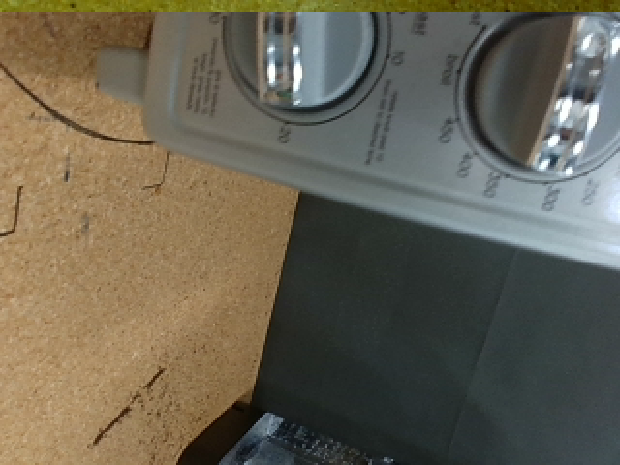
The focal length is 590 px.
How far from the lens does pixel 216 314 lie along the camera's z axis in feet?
1.469

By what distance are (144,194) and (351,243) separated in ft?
0.833

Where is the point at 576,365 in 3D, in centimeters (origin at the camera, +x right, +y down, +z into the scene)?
(20.7, 10.9, 47.9)

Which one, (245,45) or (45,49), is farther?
(45,49)

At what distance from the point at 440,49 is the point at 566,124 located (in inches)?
1.45

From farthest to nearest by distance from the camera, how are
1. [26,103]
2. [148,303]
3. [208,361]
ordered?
1. [208,361]
2. [148,303]
3. [26,103]

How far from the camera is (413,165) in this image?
0.494ft

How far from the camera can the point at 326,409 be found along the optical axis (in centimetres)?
57.4

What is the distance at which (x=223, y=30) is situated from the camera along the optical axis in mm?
154

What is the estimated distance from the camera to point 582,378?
0.480m

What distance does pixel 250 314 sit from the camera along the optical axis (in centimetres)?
52.0

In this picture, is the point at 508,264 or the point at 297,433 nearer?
the point at 508,264

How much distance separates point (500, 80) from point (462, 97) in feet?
0.034

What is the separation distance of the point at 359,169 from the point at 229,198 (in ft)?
0.865

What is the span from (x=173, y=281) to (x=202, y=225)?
0.041 m

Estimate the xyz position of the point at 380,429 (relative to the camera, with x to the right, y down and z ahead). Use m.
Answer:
(0.058, 0.187, 0.558)

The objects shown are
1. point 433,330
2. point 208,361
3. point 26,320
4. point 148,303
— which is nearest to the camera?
point 26,320

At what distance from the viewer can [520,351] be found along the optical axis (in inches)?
19.46

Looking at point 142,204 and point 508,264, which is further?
point 508,264

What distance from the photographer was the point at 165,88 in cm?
16.4

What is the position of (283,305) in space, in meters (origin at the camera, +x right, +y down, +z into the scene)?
(-0.034, 0.072, 0.568)

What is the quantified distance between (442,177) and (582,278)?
1.202 ft

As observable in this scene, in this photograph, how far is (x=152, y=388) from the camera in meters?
0.387
